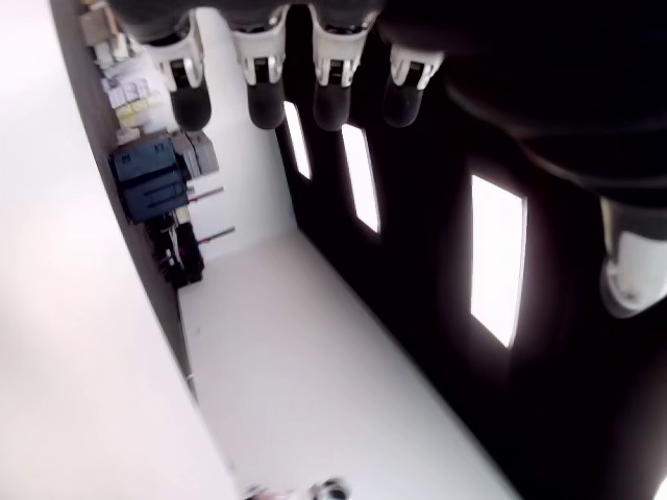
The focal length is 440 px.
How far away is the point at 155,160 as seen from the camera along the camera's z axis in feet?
14.760

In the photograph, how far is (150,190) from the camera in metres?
4.508

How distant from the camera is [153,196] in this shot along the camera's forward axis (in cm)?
457.1

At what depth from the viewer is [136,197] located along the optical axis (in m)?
4.474

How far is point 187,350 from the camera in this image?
217.83 inches

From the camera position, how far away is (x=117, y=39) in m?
4.736
